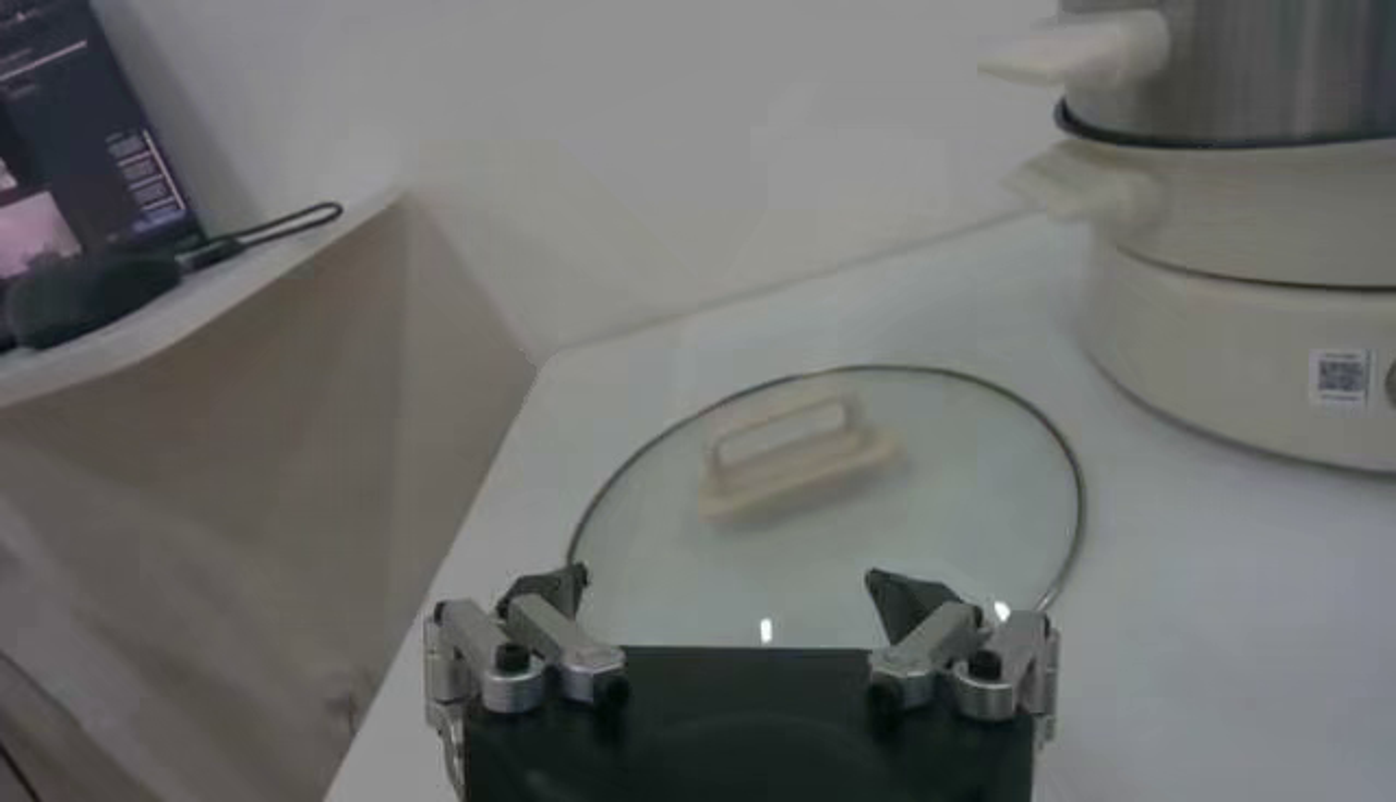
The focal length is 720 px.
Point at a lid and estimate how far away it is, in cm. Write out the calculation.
Pixel: (919, 502)
Endpoints: (592, 507), (1082, 507)
Apparent size = 1082 - 592 = 490 px
Physical size ≈ 27.8 cm
Depth = focal length · physical size / apparent size = 720 · 27.8 / 490 = 40.8 cm
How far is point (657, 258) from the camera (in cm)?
68.3
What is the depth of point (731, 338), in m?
0.620
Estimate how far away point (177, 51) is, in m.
0.610
